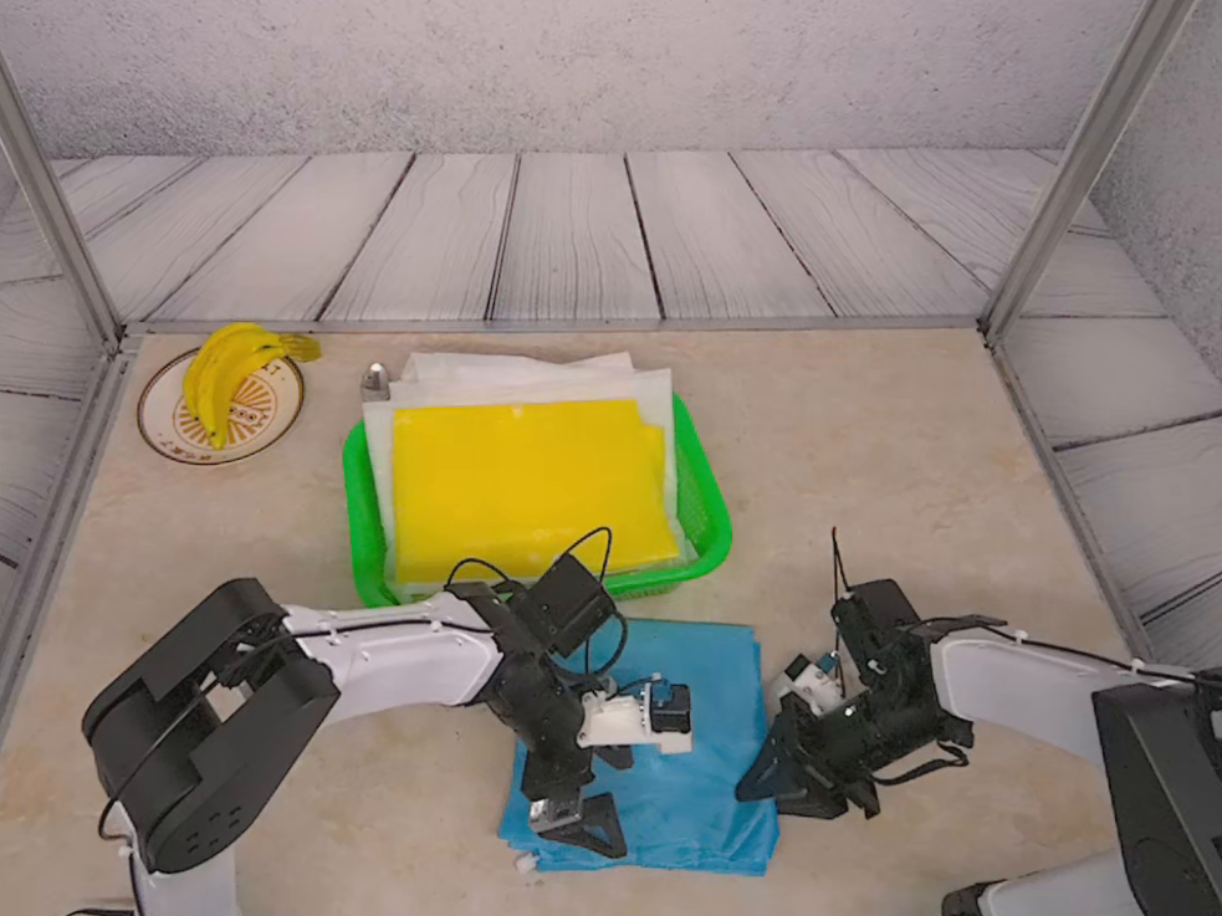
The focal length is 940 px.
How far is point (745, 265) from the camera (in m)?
1.206
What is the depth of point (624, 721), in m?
0.754
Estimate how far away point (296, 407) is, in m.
1.125
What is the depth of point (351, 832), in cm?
83.5
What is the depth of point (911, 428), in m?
1.133
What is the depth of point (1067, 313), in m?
1.129
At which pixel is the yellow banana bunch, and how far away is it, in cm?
(226, 353), 112.4 cm
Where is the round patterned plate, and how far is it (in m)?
(266, 407), 1.146 m
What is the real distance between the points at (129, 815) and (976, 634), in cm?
55.9
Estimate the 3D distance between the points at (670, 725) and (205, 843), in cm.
38.5
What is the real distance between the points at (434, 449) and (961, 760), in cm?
55.0
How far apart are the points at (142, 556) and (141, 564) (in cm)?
1.1
